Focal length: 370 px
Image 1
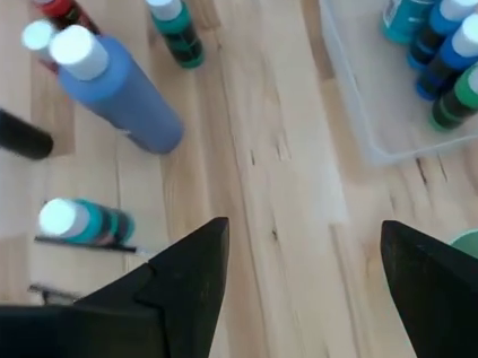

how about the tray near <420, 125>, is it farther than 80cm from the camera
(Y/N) N
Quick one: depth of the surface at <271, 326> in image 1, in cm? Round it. Its depth is about 33cm.
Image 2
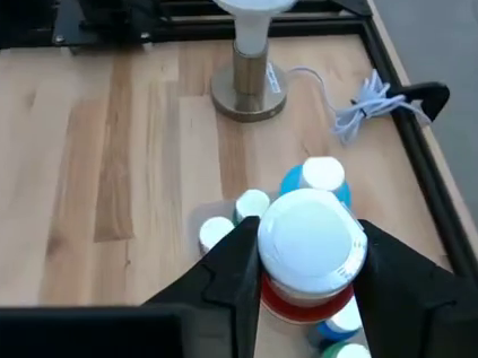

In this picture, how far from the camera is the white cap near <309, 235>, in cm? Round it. It's roughly 9cm from the lens.
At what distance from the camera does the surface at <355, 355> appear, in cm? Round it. Depth: 23cm.
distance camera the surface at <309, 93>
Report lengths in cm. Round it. About 48cm from the camera.
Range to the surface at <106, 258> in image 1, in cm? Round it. 37cm, roughly.
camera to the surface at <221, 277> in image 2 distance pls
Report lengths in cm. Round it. The depth is 7cm.
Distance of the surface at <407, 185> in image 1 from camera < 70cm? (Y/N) Y
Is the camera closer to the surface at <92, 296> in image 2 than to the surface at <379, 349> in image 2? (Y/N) N
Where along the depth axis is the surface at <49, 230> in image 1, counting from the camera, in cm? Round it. Looks like 28cm.
